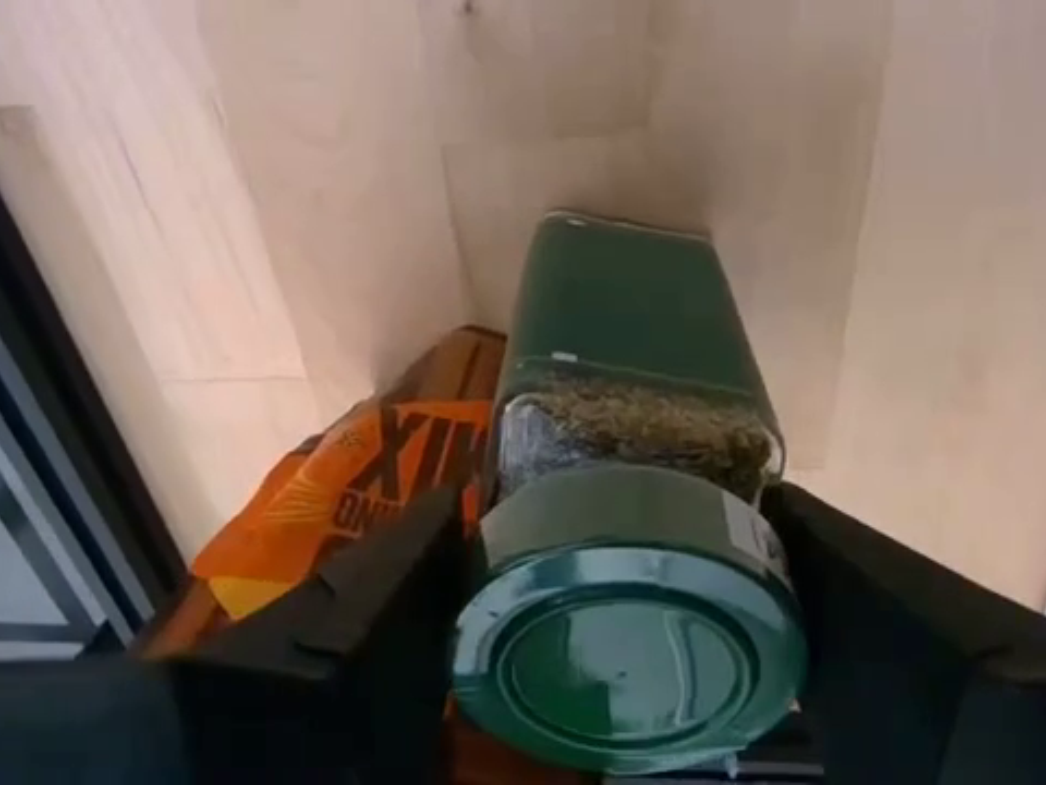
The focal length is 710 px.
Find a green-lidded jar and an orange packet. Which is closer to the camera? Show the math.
Green-lidded jar: pixel (626, 502), depth ≈ 8.0 cm
Orange packet: pixel (338, 513), depth ≈ 13.3 cm
Depths: 8.0 < 13.3
Closer: green-lidded jar
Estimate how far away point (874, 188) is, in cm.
15.4
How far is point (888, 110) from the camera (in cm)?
14.5
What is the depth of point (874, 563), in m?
0.075
